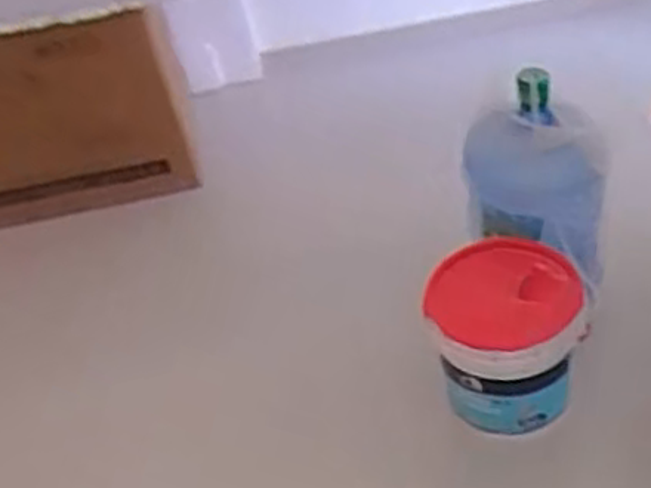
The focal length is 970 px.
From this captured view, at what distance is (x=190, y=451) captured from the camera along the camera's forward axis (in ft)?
7.898

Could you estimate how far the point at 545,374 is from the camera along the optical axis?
1.539 m

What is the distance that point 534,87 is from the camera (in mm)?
1632

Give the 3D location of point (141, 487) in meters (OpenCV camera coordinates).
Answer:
(-0.421, 0.569, 2.342)

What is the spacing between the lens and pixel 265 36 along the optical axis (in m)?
2.919

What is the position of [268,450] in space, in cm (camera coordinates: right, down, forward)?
(-13.5, 50.1, 238.9)

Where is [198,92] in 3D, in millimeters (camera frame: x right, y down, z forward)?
(-307, -380, 2629)

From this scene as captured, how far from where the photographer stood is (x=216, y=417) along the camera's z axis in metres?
2.459

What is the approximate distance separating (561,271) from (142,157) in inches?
41.11

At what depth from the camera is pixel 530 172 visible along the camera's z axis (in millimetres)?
1693

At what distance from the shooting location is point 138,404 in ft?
8.145

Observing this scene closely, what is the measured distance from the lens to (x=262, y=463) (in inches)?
93.08

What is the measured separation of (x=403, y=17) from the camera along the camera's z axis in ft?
8.746

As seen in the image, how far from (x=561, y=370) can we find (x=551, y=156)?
37.1cm
